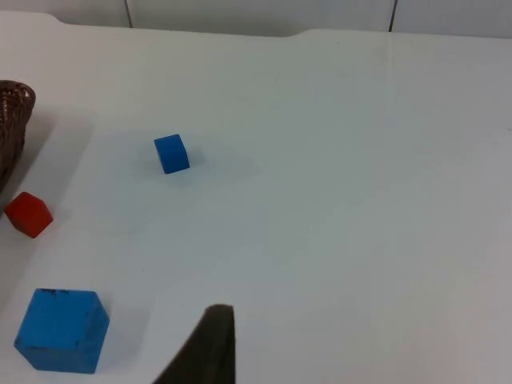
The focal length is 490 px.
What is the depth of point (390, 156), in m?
0.55
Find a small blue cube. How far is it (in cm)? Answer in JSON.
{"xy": [172, 154], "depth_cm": 52.6}
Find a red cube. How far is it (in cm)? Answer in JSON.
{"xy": [30, 214], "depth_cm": 47.4}
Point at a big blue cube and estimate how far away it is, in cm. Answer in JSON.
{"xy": [61, 330], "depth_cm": 37.3}
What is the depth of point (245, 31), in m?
0.76
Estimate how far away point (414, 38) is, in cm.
70.5
